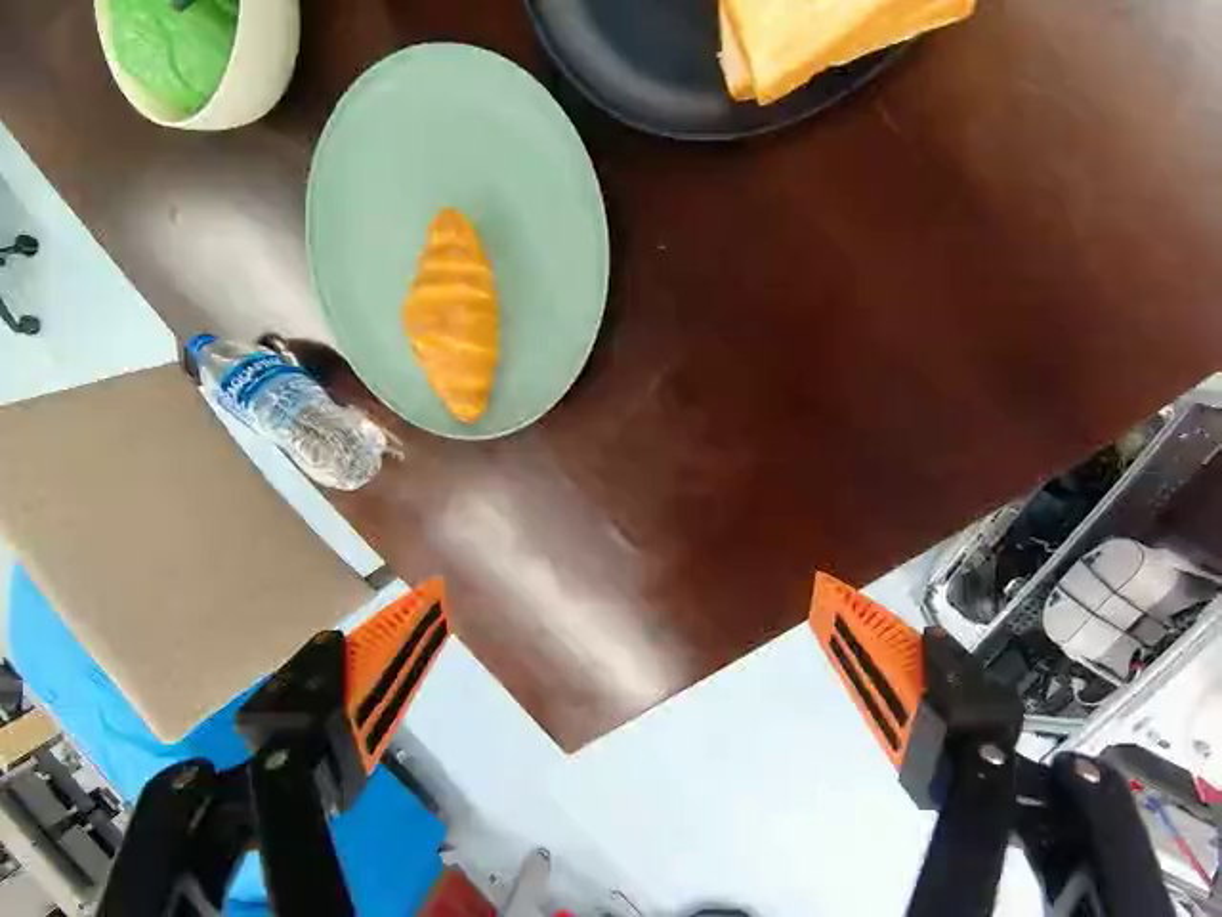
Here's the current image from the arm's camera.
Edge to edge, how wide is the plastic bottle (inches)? 2.5
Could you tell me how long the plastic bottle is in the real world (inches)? 8.1
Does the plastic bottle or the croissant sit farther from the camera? plastic bottle
